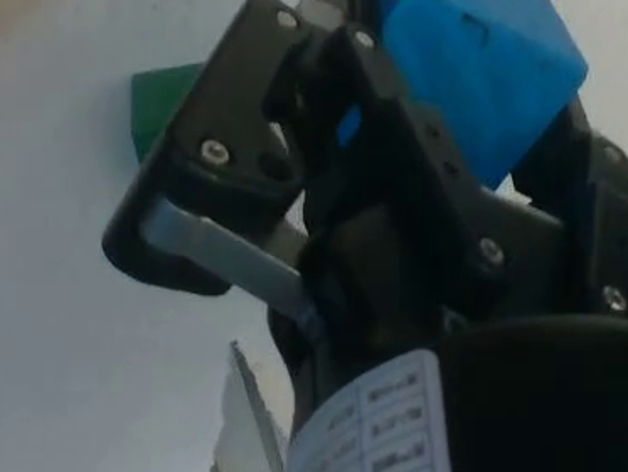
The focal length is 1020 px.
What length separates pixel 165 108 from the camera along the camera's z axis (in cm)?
44.8

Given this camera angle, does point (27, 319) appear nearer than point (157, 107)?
No

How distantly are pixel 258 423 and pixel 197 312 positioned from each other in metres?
0.098

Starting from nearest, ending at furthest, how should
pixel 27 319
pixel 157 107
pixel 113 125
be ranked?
pixel 157 107 → pixel 113 125 → pixel 27 319

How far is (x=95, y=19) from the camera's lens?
1.490ft

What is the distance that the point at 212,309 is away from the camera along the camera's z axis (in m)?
0.569

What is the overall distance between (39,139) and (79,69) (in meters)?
0.043

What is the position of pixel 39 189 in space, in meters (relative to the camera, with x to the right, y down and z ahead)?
(-0.135, -0.023, 0.506)

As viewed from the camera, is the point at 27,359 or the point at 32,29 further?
the point at 27,359

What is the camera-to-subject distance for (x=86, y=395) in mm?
597

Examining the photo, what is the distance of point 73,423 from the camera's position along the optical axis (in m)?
0.610

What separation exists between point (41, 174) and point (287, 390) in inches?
8.05

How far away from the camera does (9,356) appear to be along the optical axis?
1.873 ft

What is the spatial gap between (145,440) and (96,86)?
0.808 ft

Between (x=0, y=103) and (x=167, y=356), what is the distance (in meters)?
0.183

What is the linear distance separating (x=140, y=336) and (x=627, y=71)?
29.5 cm

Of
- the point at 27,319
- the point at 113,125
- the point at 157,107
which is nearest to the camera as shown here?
the point at 157,107

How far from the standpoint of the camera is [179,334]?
1.897ft

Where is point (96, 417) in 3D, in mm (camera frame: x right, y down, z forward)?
(-128, 106, 610)

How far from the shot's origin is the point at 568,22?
0.487m

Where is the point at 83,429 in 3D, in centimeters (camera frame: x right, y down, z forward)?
(-13.7, 11.4, 61.4)

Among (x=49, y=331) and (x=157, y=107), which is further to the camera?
(x=49, y=331)

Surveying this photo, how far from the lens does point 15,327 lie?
0.559 metres
